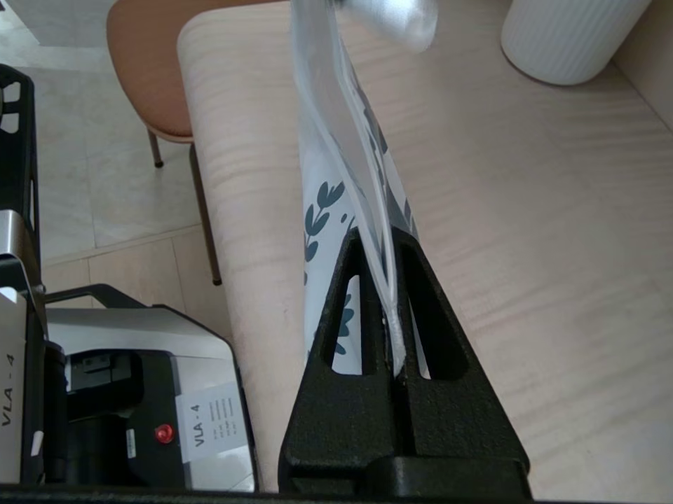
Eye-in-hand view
Operator: What depth would a depth sensor at the camera report for pixel (672,295) in inches?
Robot: The camera is 11.1in from pixel (672,295).
Operator: For this image, determine the depth of pixel (528,101). Answer in inches.
Robot: It's roughly 14.2in from the lens.
Operator: which is nearer, pixel (68,144) or pixel (493,278)
Robot: That would be pixel (493,278).
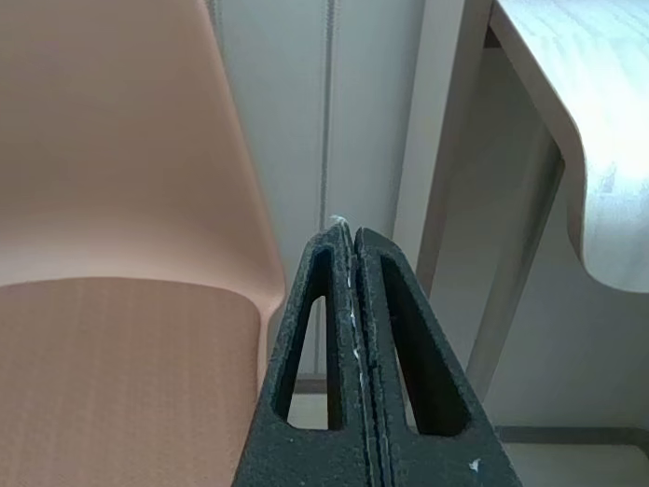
Operator: What depth would a depth sensor at the camera report for pixel (91,467) in inches?
Robot: The camera is 18.0in from pixel (91,467).
Operator: For this image, determine the depth of pixel (92,417). Answer in inches.
Robot: It's roughly 19.2in from the lens.
Operator: which is nearer, pixel (77,72) or pixel (293,69)
Robot: That would be pixel (77,72).
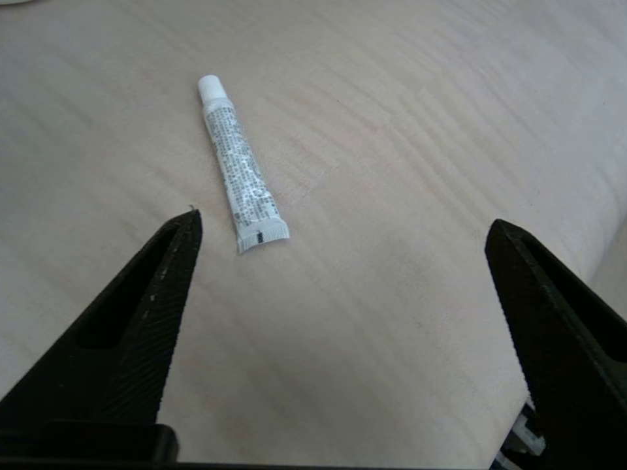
Operator: What depth would a depth sensor at the camera report for pixel (59,43) in inches?
Robot: The camera is 6.9in from pixel (59,43).
Operator: For this image, determine the depth of pixel (424,35). Answer in inches.
Robot: It's roughly 8.8in from the lens.
Operator: which is nearer, pixel (96,173) or pixel (432,78)
Robot: That would be pixel (96,173).
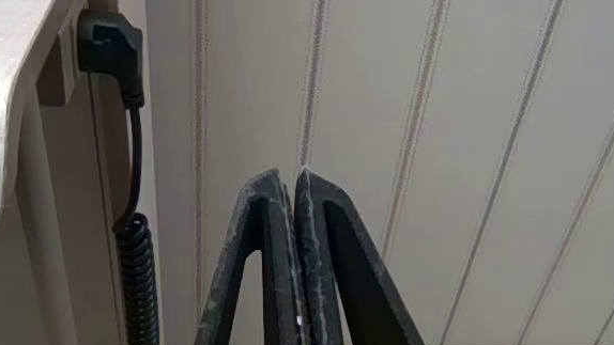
Operator: What depth would a depth sensor at the camera report for pixel (515,236) in inches?
Robot: The camera is 35.6in from pixel (515,236).
Operator: For this image, determine the depth of pixel (173,43). Answer in inches.
Robot: It's roughly 27.1in from the lens.
Operator: which is nearer, pixel (322,63) or pixel (510,335)
Robot: That would be pixel (322,63).
